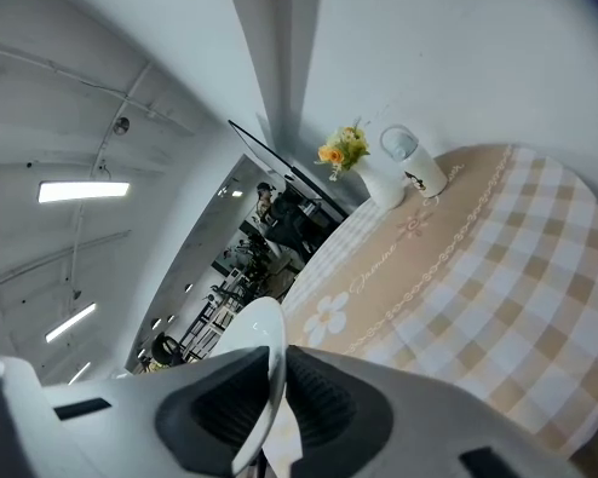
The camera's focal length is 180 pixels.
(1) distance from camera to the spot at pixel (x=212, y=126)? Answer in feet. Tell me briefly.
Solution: The range from the camera to the spot at pixel (x=212, y=126) is 9.1 feet.
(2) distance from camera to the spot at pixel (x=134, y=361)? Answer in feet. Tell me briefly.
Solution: The range from the camera to the spot at pixel (x=134, y=361) is 10.6 feet.
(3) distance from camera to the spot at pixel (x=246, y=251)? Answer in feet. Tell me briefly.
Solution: The range from the camera to the spot at pixel (x=246, y=251) is 13.7 feet.
